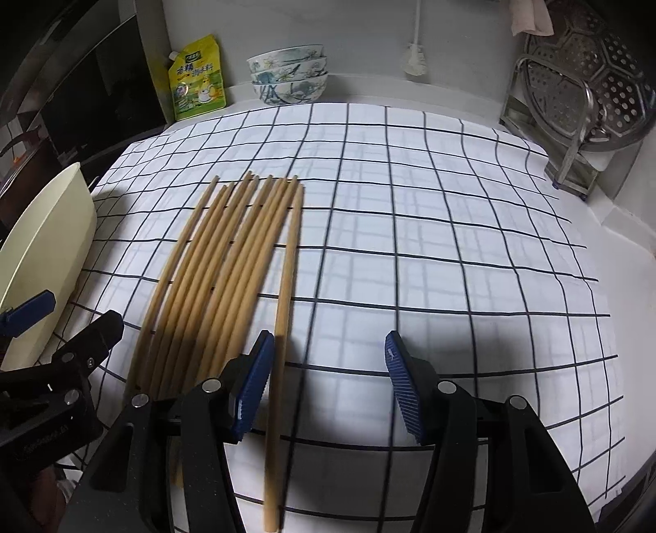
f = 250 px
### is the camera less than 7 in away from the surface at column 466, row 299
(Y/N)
Y

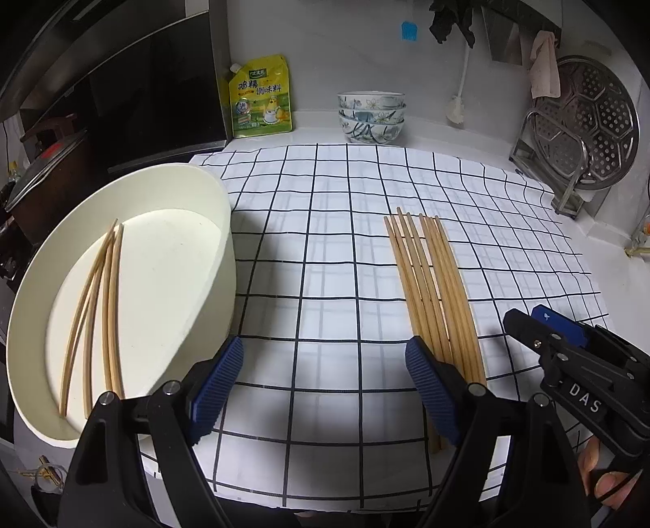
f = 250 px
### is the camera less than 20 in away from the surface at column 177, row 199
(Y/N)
Y

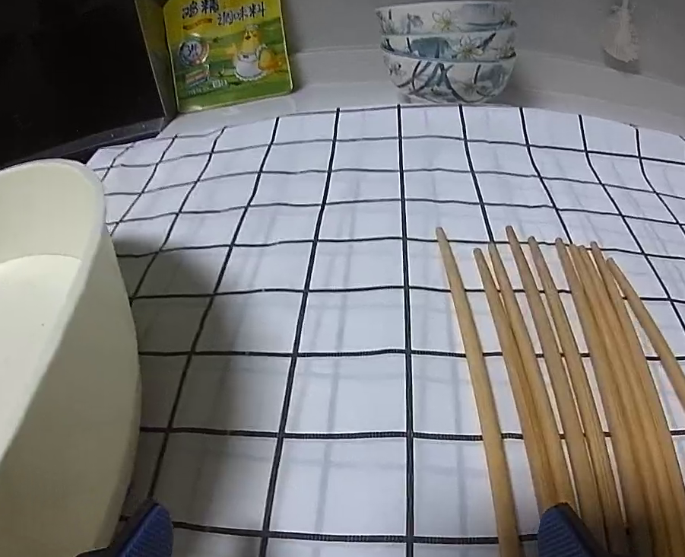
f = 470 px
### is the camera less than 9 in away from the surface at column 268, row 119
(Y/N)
N

